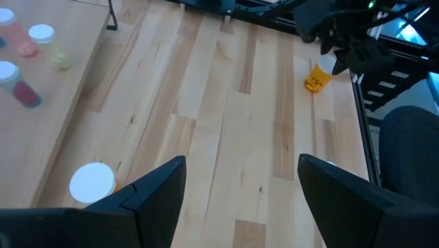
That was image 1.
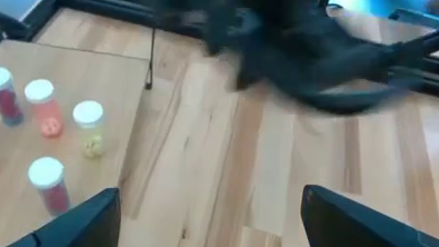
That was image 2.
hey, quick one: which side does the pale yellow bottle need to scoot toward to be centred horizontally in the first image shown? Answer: right
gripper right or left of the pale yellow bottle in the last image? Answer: right
